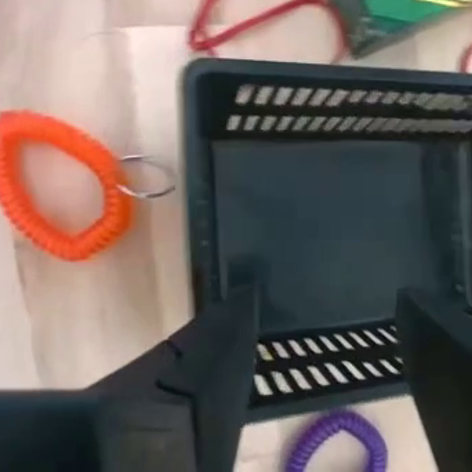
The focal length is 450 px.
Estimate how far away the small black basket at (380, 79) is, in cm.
15.4
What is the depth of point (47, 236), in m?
0.164
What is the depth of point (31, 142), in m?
0.168
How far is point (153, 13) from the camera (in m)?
0.179
